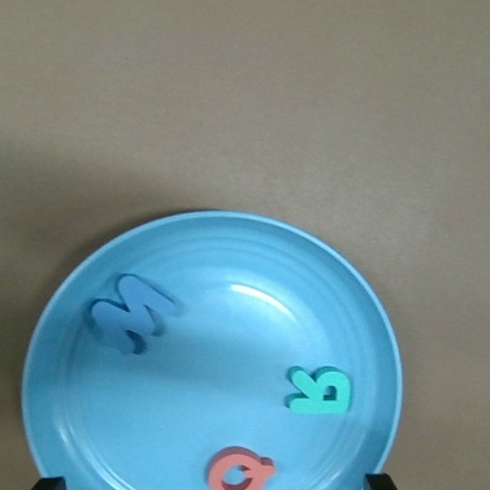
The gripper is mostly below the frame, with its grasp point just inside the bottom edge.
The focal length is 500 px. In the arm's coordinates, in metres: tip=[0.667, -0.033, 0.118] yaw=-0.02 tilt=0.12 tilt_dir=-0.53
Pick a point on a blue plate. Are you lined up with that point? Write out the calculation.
Blue plate: at (208, 387)
Where the gripper would land: (206, 370)
Gap right in the image ≈ 0.001 m
Gap up in the image ≈ -0.011 m
Image right, in the arm's axes = (cos(yaw), sin(yaw)) = (cos(-0.02), sin(-0.02)) = (1.000, -0.020)
Image up, in the arm's axes = (-sin(yaw), cos(yaw)) = (0.020, 1.000)
Move = gap right × image right + gap up × image up = 0.001 × (1.000, -0.020) + (-0.011) × (0.020, 1.000) = (0.001, -0.011) m
New position = tip + move = (0.667, -0.033) + (0.001, -0.011) = (0.668, -0.044) m
Distance to move = √(0.001² + (-0.011)²) = 0.011 m
Lined up (within 0.02 m)? 0.011 < 0.02, so yes
